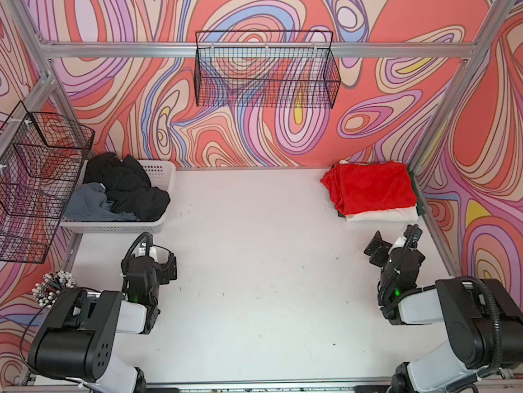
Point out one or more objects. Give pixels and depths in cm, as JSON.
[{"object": "grey garment in basket", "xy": [89, 202], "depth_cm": 101.4}, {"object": "black garment in basket", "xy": [127, 184], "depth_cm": 106.8}]
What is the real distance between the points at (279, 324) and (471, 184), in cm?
68.5
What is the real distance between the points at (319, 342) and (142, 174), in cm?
75.6
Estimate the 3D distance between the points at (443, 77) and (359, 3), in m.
0.370
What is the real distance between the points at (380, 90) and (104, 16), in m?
0.843
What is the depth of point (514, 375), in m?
0.833
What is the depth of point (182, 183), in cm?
127.4
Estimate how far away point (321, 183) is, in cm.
116.2
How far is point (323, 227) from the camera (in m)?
1.087
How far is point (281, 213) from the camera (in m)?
1.110
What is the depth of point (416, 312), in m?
0.650
